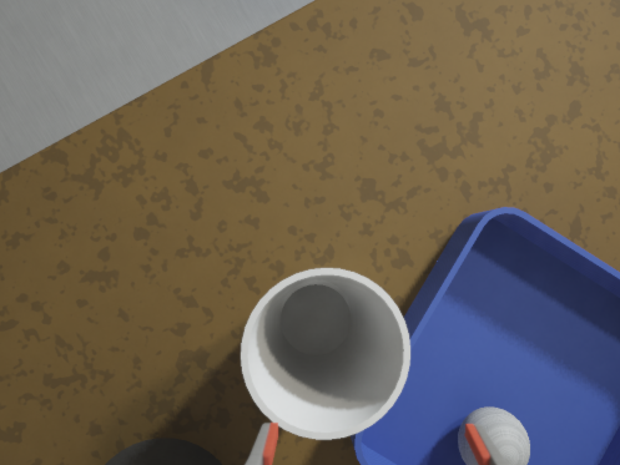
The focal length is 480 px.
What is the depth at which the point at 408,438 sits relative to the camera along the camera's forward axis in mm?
312

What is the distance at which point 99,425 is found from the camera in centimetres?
31.0

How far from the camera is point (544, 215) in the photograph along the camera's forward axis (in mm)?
325

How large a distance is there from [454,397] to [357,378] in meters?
0.10

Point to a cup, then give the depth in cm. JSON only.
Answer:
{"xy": [326, 353], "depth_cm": 31.2}

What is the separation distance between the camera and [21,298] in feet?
1.02

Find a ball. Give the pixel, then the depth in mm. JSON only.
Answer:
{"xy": [502, 435], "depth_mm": 275}

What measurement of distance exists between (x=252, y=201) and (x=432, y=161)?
0.12 metres

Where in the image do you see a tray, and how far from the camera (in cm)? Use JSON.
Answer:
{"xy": [539, 365], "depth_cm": 31.7}

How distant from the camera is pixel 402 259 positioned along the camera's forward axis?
1.051ft

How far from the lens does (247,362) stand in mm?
207

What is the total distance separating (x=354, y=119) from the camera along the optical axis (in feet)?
1.06

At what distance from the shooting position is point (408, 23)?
0.33m

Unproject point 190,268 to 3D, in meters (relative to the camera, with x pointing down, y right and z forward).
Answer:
(0.024, -0.078, 0.316)

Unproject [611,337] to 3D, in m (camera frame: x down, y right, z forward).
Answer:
(0.072, 0.208, 0.320)

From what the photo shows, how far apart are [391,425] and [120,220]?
22.3 cm

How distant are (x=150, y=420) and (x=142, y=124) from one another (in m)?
0.19
